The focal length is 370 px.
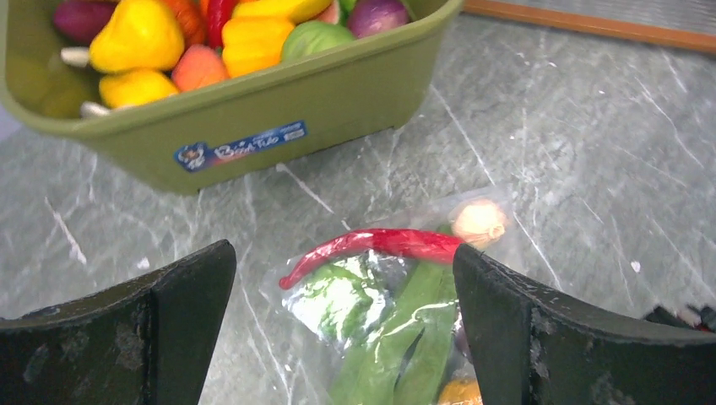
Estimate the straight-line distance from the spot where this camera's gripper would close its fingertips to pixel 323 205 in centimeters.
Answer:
25.3

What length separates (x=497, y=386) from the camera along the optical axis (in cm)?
10.1

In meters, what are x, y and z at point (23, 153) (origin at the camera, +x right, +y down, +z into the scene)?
(-0.412, -0.064, 0.445)

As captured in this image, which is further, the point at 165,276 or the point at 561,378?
the point at 165,276

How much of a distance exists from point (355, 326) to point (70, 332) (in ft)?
0.829

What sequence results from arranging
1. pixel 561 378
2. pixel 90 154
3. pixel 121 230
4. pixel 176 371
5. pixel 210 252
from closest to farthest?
pixel 561 378
pixel 176 371
pixel 210 252
pixel 121 230
pixel 90 154

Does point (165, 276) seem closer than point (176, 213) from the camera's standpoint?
Yes

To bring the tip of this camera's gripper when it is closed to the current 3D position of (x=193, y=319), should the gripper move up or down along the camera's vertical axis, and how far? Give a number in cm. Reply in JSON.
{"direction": "down", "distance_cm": 1.8}

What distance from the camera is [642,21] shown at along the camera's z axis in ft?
1.568

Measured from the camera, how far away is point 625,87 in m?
0.442

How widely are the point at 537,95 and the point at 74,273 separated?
563mm

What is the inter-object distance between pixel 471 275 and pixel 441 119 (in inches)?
13.52

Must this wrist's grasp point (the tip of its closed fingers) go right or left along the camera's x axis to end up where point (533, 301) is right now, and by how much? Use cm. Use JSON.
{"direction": "right", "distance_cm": 4.7}

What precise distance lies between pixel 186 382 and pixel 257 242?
0.285 metres

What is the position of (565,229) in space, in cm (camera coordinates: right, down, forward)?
(21.7, 2.5, 37.7)

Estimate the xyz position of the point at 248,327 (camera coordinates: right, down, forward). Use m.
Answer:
(-0.105, 0.119, 0.352)

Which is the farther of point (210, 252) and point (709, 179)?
point (709, 179)

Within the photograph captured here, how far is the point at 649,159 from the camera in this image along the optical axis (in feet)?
1.322

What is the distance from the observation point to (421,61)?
1.065ft

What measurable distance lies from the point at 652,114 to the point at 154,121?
52.5 centimetres

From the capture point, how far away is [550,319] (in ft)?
0.243

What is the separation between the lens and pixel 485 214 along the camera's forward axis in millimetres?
315

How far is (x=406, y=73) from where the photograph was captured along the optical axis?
1.079 ft

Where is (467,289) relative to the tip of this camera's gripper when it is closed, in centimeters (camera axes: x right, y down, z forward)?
(4.5, 1.3, -2.1)

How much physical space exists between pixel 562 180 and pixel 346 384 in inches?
12.14

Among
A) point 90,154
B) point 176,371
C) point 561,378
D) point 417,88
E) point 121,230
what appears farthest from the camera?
point 90,154

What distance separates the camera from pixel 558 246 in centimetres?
37.0
